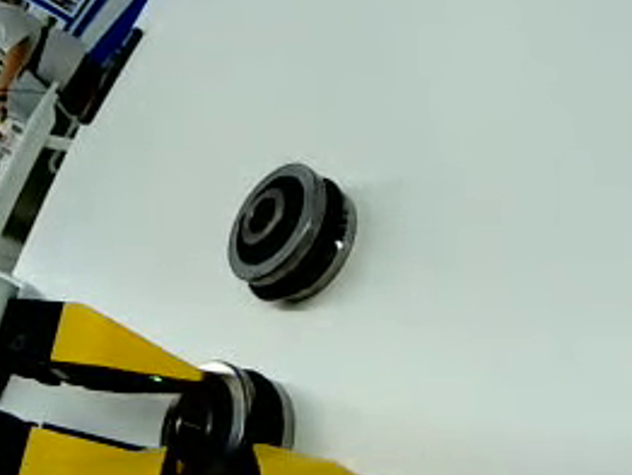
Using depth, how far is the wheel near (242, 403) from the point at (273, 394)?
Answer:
12 mm
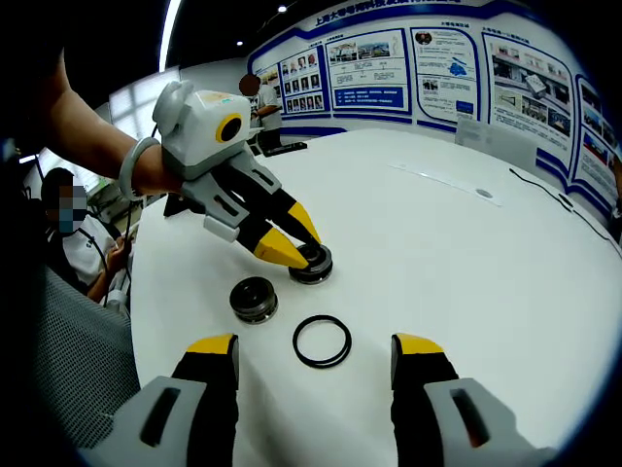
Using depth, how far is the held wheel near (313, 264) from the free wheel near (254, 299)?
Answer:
63 mm
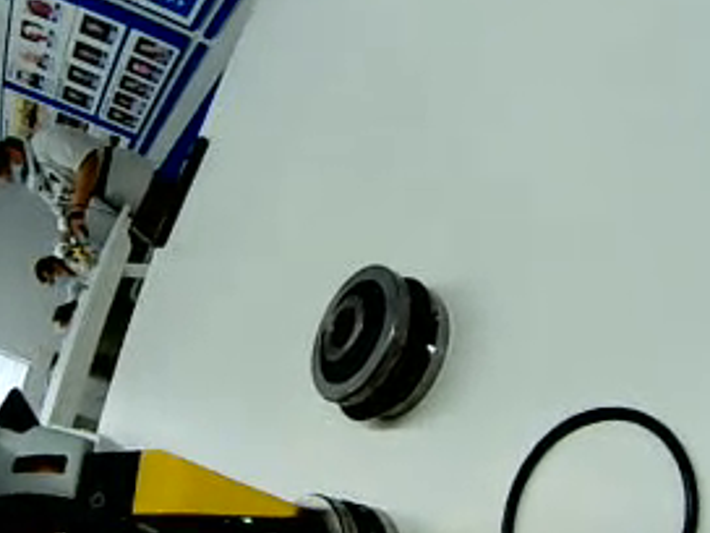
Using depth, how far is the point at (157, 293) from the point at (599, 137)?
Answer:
520 mm
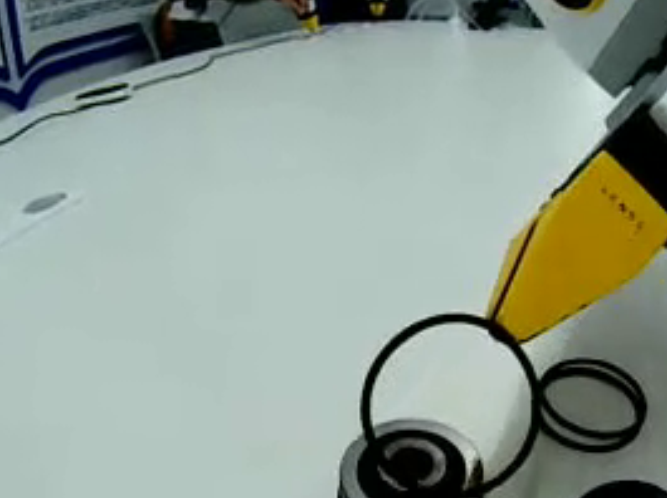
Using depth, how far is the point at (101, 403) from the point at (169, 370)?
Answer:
33 mm
